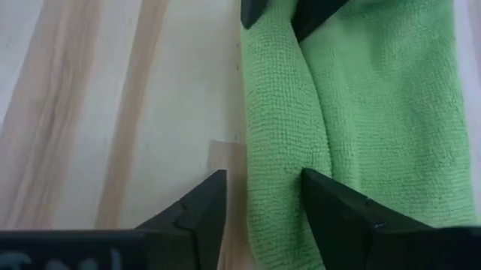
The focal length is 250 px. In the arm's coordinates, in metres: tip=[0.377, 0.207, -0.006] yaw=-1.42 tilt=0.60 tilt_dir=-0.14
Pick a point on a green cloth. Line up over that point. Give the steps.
Green cloth: at (355, 109)
Spot straight below the gripper: (265, 177)
Error right in the image ≈ 0.053 m
Error up in the image ≈ 0.037 m
Image right, in the arm's axes = (cos(yaw), sin(yaw)) = (cos(-1.42), sin(-1.42)) = (0.150, -0.989)
Image up, in the arm's axes = (-sin(yaw), cos(yaw)) = (0.989, 0.150)
Move = error right · image right + error up · image up = 0.053 · (0.150, -0.989) + 0.037 · (0.989, 0.150) = (0.045, -0.047) m
Target = tip + move = (0.377, 0.207) + (0.045, -0.047) = (0.422, 0.160) m
Distance to move = √(0.045² + (-0.047)²) = 0.065 m
Lined up before moving (within 0.02 m)? 0.065 ≥ 0.02, so no
